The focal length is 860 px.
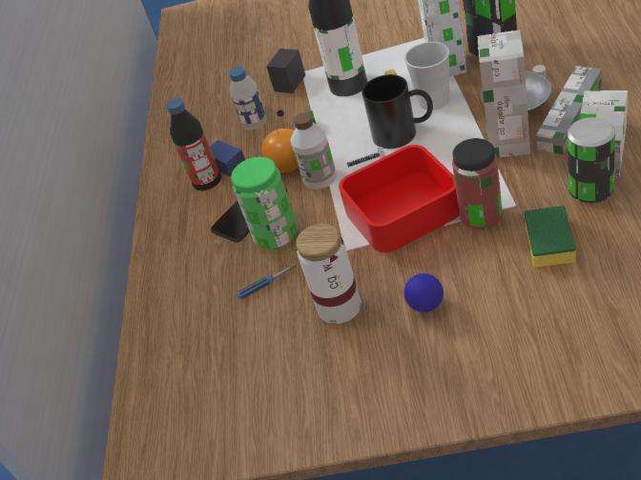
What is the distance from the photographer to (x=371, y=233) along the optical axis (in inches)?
52.25

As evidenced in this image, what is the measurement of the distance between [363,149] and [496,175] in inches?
12.97

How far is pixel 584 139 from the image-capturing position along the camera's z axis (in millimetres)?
1249

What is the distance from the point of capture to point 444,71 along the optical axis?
1.511 meters

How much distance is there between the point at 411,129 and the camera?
4.951ft

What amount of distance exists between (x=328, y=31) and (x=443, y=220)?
44.3 cm

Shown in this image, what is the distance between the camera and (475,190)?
1270mm

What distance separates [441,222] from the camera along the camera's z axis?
1.352 m

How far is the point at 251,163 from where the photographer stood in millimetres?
1352

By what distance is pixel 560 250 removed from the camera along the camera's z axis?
1235 millimetres

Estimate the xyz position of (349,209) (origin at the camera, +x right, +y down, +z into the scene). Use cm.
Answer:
(4.7, -5.0, 138.0)

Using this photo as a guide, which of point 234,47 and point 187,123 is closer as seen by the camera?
point 187,123

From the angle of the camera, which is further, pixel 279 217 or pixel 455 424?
pixel 279 217

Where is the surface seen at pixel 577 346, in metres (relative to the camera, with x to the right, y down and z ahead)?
(0.343, 0.142, 1.151)

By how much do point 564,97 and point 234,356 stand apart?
2.324ft

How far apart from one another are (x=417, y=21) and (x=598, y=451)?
0.962 meters

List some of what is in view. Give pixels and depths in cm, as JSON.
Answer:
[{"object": "jar", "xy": [328, 273], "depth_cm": 118.5}, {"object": "bottle", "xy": [246, 100], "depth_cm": 160.7}, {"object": "can", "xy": [590, 160], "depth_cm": 126.0}, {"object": "block", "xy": [286, 70], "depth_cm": 167.1}]

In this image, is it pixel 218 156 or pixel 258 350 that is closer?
pixel 258 350
